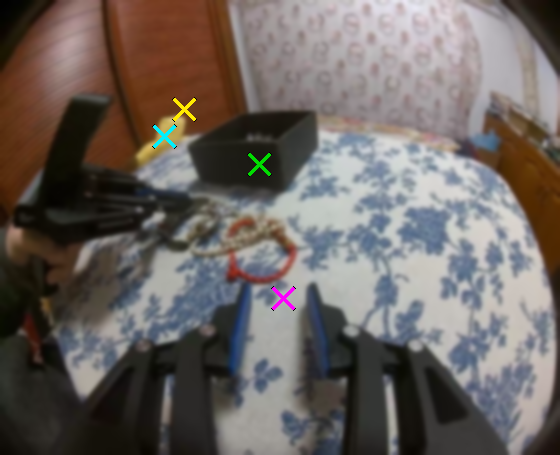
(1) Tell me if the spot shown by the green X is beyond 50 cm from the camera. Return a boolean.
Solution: False
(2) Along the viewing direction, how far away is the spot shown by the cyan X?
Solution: 61.8 cm.
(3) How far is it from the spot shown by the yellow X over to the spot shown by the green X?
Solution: 104.7 cm.
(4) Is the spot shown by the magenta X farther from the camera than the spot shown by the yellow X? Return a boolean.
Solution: False
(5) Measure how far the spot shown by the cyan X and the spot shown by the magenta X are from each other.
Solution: 73.4 cm.
